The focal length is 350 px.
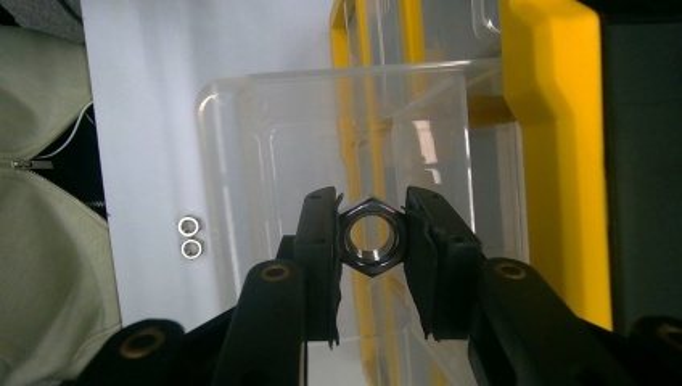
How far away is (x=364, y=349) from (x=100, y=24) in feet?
1.452

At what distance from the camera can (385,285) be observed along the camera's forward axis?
11.02 inches

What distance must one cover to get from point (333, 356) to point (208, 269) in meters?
0.174

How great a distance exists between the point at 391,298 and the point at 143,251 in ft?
0.870

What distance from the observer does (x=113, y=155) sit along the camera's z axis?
1.174 feet

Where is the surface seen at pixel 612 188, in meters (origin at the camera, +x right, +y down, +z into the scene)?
(0.070, -0.001, 0.089)

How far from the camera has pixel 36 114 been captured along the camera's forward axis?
0.379 metres

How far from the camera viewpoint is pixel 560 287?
0.317ft

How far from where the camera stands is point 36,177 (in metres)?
0.344

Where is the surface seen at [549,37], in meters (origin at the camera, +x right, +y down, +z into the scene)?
(0.052, -0.038, 0.086)

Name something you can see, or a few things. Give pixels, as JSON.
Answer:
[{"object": "big nut", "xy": [370, 238]}, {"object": "open drawer", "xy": [242, 161]}]

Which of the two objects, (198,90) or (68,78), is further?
(68,78)

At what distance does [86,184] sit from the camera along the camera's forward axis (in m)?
0.388

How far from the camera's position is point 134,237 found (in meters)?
0.364

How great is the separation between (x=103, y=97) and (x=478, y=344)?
16.16 inches

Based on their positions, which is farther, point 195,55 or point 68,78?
point 68,78

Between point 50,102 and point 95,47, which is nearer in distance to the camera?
point 95,47

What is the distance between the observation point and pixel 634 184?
89 millimetres
